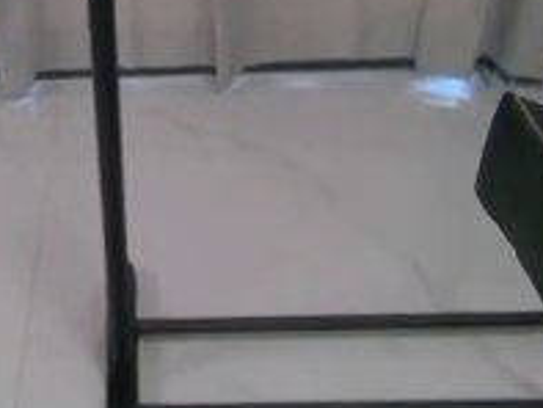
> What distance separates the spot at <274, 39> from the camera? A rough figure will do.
Approx. 171 cm.
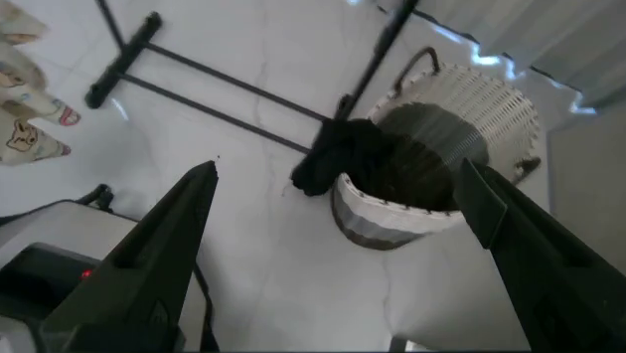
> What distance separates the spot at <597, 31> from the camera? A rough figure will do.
Approx. 124 cm.
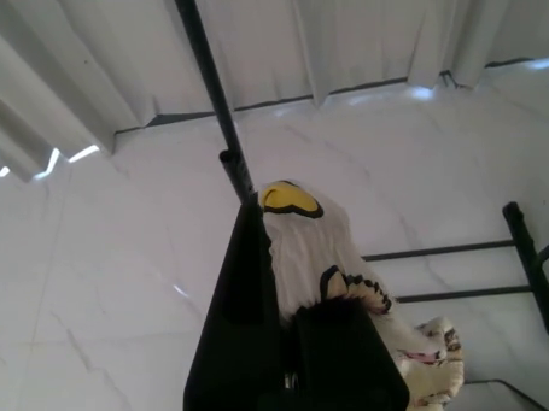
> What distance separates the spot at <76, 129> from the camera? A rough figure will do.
Approx. 154 cm.
